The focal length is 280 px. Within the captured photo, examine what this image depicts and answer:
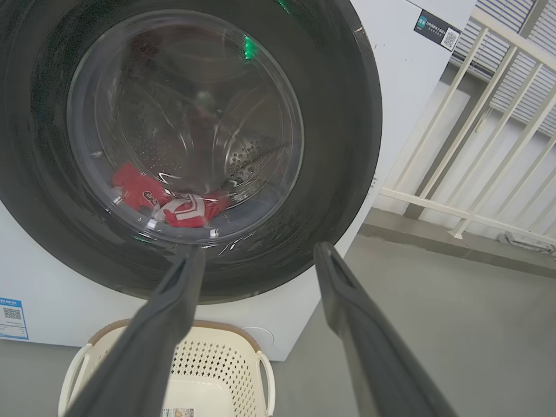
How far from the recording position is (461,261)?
1.59 meters

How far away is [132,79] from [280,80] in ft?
0.64

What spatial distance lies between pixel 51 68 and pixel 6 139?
0.316 feet

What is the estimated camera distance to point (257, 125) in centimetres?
39.7

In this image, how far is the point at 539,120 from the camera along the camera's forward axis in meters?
1.44

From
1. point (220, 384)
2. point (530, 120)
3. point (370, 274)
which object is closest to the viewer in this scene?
point (220, 384)

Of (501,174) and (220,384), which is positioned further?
(501,174)

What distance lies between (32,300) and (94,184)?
0.25 meters

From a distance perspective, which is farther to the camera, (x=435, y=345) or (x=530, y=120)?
(x=530, y=120)

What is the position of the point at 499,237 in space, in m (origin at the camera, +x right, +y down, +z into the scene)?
(1.448, 0.188, 1.838)

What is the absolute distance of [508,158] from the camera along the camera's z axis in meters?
1.54

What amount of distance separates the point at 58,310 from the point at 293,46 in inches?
21.68

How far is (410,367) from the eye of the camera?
5.6cm

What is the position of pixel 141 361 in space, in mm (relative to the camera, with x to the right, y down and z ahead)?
(-30, 34, 59)

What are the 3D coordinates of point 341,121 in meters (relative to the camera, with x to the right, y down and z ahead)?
(0.078, -0.105, 0.353)

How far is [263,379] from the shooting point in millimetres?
464

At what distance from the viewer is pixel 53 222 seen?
0.35 meters

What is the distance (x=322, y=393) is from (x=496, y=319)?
38.13 inches

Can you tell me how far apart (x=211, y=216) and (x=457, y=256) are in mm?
1636

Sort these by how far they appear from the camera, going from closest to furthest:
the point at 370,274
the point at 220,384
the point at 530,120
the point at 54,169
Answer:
the point at 54,169 → the point at 220,384 → the point at 370,274 → the point at 530,120

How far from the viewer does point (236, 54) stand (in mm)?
335

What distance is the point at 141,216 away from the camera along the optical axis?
1.396ft

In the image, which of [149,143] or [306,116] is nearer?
[306,116]
